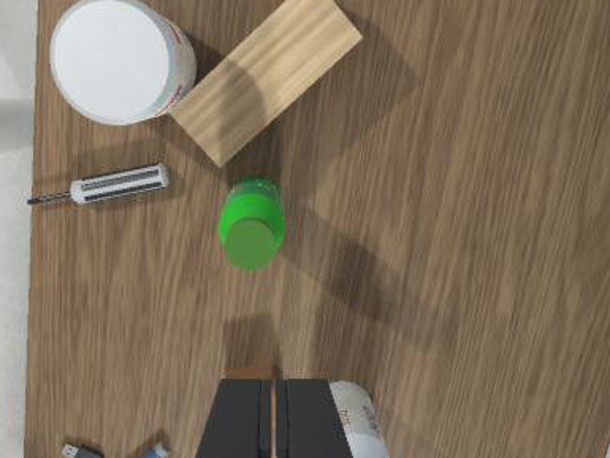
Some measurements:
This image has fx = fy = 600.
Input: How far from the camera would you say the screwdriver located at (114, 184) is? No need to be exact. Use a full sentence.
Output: Seen from the camera, the screwdriver located at (114, 184) lies at a depth of 455mm.
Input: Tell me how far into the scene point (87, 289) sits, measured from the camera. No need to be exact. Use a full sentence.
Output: Seen from the camera, point (87, 289) lies at a depth of 493mm.
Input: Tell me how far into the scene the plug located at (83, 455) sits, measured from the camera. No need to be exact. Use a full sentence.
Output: Along the camera's viewing axis, the plug located at (83, 455) is 520mm out.
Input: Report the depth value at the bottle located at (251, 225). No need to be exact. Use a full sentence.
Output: From where the picture was taken, the bottle located at (251, 225) is about 349mm away.
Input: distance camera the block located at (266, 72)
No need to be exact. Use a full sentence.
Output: The z-distance from the camera to the block located at (266, 72) is 412mm.
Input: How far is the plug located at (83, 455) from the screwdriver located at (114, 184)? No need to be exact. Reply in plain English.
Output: Straight-line distance, the plug located at (83, 455) to the screwdriver located at (114, 184): 246mm.
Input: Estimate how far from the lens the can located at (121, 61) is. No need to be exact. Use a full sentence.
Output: Seen from the camera, the can located at (121, 61) lies at a depth of 349mm.
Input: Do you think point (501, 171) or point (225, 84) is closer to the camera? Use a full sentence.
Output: Of point (501, 171) and point (225, 84), the camera is closer to point (225, 84).
